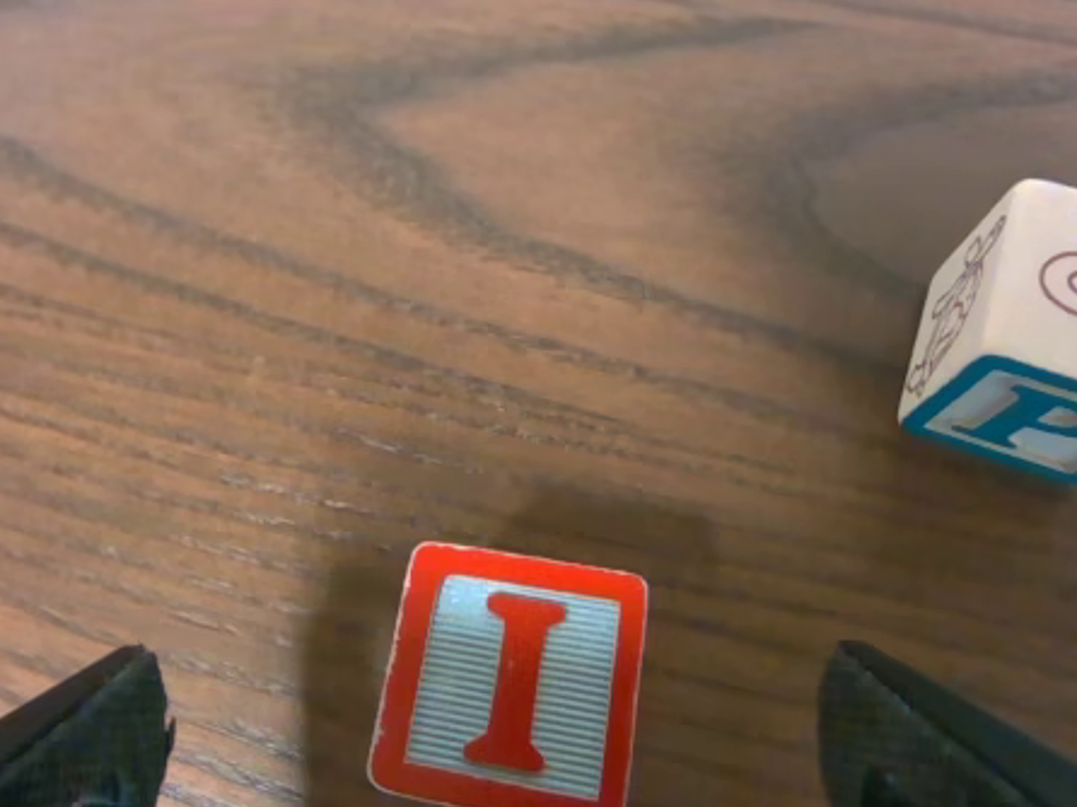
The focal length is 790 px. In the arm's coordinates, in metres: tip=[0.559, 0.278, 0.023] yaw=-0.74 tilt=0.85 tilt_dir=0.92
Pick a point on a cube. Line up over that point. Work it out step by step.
Cube: at (1070, 375)
Where the gripper would land: (494, 719)
Gap right in the image ≈ 0.078 m
Gap up in the image ≈ 0.041 m
Image right, in the arm's axes = (cos(yaw), sin(yaw)) = (cos(-0.74), sin(-0.74)) = (0.738, -0.674)
Image up, in the arm's axes = (-sin(yaw), cos(yaw)) = (0.674, 0.738)
Move = gap right · image right + gap up · image up = 0.078 · (0.738, -0.674) + 0.041 · (0.674, 0.738) = (0.085, -0.022) m
Goal = tip + move = (0.559, 0.278) + (0.085, -0.022) = (0.644, 0.256) m
Length of the move = √(0.085² + (-0.022)²) = 0.088 m
Already lined up (within 0.02 m)? 0.088 ≥ 0.02, so no
